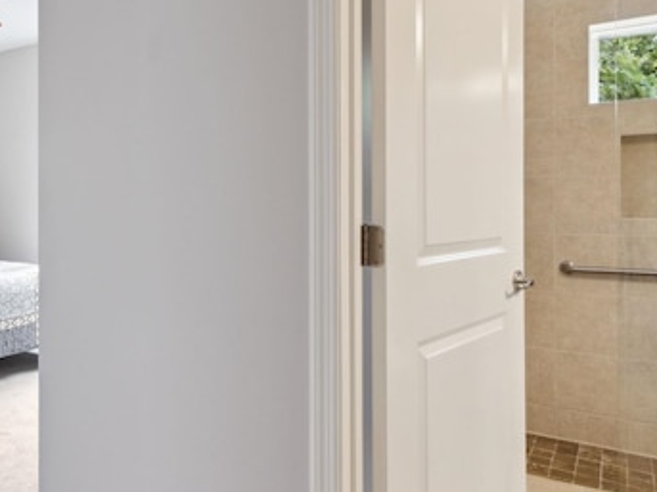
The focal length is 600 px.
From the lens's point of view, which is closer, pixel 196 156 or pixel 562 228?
pixel 196 156

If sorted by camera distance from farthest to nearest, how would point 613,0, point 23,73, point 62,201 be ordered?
point 23,73 → point 613,0 → point 62,201

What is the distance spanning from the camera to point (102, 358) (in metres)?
1.45

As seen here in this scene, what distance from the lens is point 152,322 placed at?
137 cm

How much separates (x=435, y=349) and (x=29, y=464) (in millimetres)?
2040

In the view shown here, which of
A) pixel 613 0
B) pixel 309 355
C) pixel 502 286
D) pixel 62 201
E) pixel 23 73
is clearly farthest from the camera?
pixel 23 73

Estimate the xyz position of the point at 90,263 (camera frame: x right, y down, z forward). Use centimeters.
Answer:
(-60, 4, 146)

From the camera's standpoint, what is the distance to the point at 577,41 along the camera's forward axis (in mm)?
2956

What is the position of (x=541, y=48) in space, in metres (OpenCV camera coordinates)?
(0.99, -0.95, 3.02)

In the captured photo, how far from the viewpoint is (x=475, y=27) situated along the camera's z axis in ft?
5.33

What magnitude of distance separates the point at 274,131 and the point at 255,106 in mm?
71

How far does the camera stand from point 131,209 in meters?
1.39

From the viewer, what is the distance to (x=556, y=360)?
3086 mm

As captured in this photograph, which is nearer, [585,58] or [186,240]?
[186,240]

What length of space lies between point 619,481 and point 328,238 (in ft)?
7.02

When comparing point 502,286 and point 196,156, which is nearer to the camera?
point 196,156

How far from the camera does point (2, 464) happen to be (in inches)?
99.7

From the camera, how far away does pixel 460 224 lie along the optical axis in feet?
5.15

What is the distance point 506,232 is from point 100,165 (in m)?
1.15

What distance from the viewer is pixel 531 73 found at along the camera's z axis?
304 centimetres

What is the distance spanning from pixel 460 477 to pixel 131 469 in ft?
2.66

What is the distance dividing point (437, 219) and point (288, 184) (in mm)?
434

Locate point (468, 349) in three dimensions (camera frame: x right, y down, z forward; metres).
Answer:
(0.34, 0.26, 1.62)
